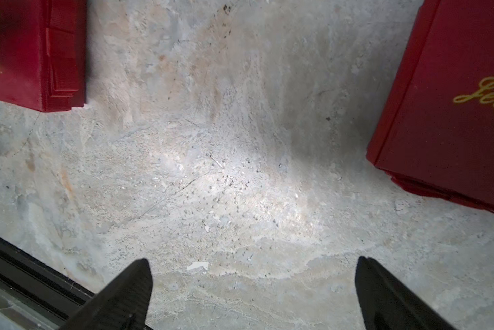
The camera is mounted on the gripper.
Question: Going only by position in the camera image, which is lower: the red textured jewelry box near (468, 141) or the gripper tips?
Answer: In the camera image, the gripper tips appear lower than the red textured jewelry box near (468, 141).

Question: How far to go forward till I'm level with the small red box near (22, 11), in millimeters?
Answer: Approximately 102 mm.

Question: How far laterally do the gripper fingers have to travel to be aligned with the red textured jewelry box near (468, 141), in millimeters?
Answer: 98 mm to the right, approximately.

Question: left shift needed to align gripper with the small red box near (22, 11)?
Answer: yes

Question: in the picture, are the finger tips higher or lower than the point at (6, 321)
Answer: The finger tips are higher in the picture.

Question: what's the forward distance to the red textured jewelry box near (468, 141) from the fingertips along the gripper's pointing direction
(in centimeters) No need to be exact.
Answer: Looks like 3 cm.

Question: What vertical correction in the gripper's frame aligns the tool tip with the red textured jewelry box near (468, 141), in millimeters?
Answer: Move the gripper 43 mm up.

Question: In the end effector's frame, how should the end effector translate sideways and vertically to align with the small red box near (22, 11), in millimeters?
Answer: Shift 148 mm to the left and 93 mm up.

